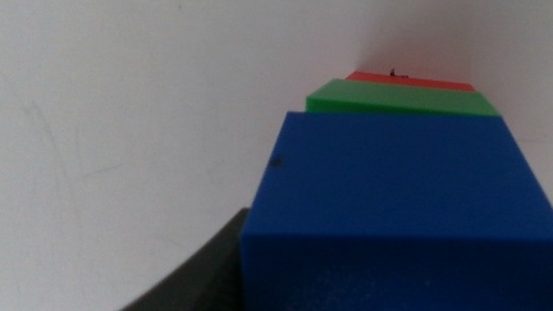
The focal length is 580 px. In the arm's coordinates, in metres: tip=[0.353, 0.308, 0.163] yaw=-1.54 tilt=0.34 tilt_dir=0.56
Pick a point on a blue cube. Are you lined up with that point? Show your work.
Blue cube: pixel (400, 187)
Where the gripper would land: (394, 251)
Error right in the picture: about 0.001 m
Error up in the picture: about 0.013 m
Picture right, in the arm's axes = (cos(yaw), sin(yaw)) = (cos(-1.54), sin(-1.54)) = (0.031, -1.000)
Picture up, in the arm's axes = (-sin(yaw), cos(yaw)) = (1.000, 0.031)
Move = error right * picture right + error up * picture up = 0.001 * (0.031, -1.000) + 0.013 * (1.000, 0.031) = (0.013, -0.001) m
Goal = tip + move = (0.353, 0.308) + (0.013, -0.001) = (0.366, 0.307) m
Distance to move = sqrt(0.013^2 + (-0.001)^2) = 0.013 m
Lined up (within 0.02 m)? 0.013 < 0.02, so yes
